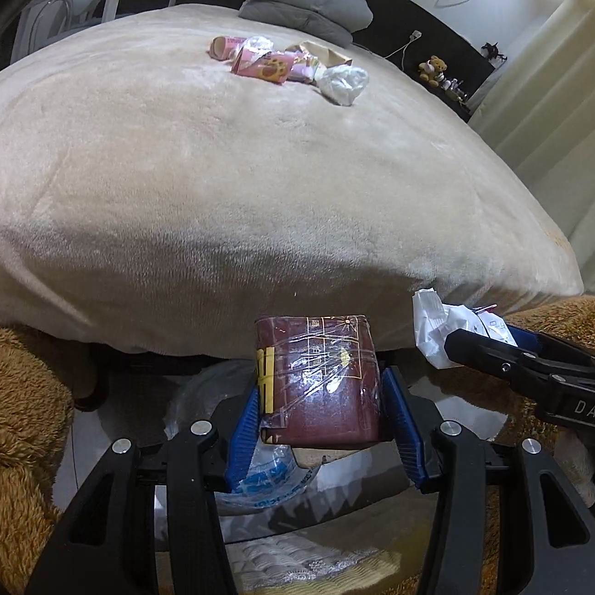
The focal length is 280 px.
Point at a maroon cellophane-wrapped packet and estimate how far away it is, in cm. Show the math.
Location: (322, 380)
Endpoints: (256, 383), (380, 381)
Size in the image = √((380 - 256)² + (383 - 381)²) = 124 px
Real size ≈ 4.7 cm
Depth = focal length × real size / size in the image = 280 × 4.7 / 124 = 10.6 cm
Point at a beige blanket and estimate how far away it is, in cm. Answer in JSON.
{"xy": [235, 192], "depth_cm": 16.1}
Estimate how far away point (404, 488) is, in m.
0.583
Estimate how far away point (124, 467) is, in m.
0.053
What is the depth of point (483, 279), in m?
0.292
